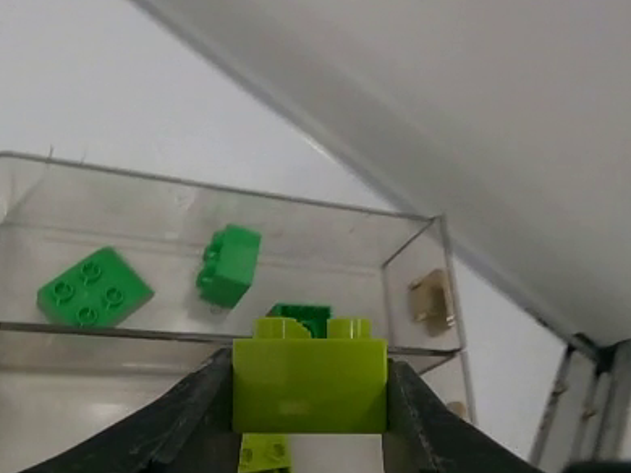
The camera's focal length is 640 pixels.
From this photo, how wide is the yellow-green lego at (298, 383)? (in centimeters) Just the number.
2.0
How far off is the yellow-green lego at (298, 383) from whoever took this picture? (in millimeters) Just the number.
129
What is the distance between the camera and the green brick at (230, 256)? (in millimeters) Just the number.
325
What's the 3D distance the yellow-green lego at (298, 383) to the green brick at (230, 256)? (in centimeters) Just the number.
20.6
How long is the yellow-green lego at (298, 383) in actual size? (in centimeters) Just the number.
3.1
